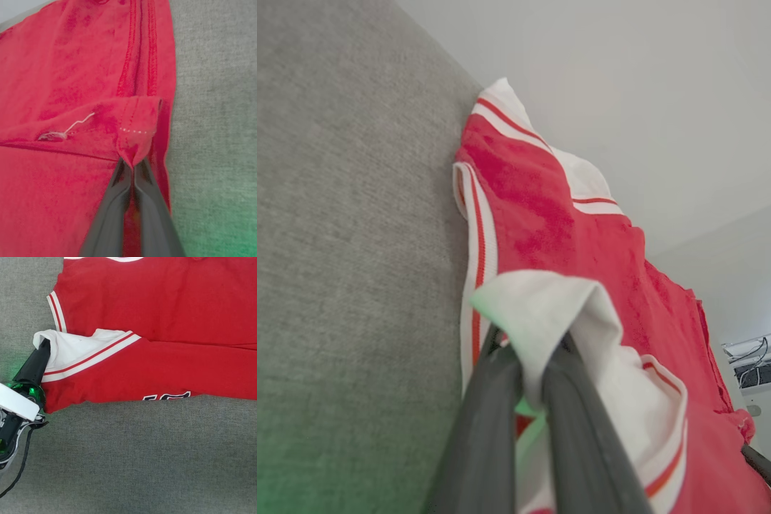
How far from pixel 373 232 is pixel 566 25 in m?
0.402

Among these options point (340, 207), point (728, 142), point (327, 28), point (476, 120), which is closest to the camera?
point (340, 207)

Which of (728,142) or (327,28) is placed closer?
(327,28)

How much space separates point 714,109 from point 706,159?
97mm

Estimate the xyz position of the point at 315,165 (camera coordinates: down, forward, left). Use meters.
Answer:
(-0.029, 0.114, 0.062)

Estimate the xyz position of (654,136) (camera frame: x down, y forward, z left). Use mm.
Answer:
(-185, 529, -215)

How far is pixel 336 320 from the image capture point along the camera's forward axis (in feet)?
0.324

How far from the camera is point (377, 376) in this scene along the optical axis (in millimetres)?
100

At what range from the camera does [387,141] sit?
0.142m

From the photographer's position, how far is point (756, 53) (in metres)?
0.421

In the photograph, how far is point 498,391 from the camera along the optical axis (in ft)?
0.224

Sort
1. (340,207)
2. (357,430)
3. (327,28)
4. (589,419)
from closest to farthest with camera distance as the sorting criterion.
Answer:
(589,419) < (357,430) < (340,207) < (327,28)

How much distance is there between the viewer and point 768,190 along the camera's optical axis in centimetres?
62.2

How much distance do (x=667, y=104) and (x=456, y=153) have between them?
0.431 metres

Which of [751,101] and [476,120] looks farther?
[751,101]

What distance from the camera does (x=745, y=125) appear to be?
511mm

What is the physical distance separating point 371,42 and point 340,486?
0.176 meters

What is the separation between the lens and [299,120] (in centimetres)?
11.7

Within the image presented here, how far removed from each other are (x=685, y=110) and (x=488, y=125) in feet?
1.362

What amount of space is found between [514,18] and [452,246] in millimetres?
371

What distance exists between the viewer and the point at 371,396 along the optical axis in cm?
9.7

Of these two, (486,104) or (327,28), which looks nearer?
(327,28)

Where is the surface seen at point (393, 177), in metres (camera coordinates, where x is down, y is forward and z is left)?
(-0.030, 0.136, 0.045)
